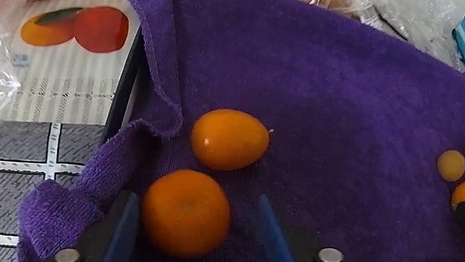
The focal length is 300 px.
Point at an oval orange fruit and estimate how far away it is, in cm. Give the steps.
Pixel: (229, 139)
Opposite edges: (190, 137), (269, 142)
Size in the image = √((269 − 190)² + (142 − 137)²) = 79 px
Physical size ≈ 4.1 cm
Distance = focal length × physical size / size in the image = 300 × 4.1 / 79 = 15.6 cm
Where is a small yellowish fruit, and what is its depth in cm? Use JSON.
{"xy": [451, 165], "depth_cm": 17.9}
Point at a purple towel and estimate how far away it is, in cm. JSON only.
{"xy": [326, 94], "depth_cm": 21.0}
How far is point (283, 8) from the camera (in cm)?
21.3
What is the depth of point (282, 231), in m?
0.090
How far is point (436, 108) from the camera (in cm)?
23.5
